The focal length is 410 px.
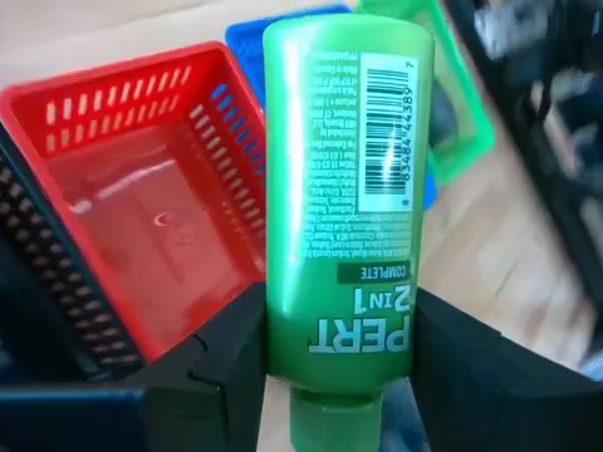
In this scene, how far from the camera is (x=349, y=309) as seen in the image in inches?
3.10

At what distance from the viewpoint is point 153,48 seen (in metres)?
0.25

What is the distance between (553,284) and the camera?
20.71 inches

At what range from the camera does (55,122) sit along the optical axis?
17.8 cm

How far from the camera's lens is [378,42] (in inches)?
2.91

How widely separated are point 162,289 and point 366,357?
0.17 m

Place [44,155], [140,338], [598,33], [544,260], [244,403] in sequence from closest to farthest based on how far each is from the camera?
[244,403]
[140,338]
[44,155]
[598,33]
[544,260]

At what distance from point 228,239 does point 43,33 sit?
0.489 ft

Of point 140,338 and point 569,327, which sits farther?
point 569,327

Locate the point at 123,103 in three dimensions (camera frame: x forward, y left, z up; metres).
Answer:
(0.200, 0.088, 0.061)

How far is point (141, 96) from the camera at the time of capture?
20.4 centimetres

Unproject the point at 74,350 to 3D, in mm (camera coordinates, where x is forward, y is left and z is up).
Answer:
(191, 109, -60)

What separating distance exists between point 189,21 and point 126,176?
0.12 metres

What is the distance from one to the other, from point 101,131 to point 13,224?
0.06 metres

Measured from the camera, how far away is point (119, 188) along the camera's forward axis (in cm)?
22.0

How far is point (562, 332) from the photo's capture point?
20.36 inches

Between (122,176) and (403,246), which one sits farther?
(122,176)

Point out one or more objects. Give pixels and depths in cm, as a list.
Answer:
- green bottle (346, 202): 7.6 cm
- red tray (136, 188): 22.6 cm
- blue tray (248, 45): 22.8 cm
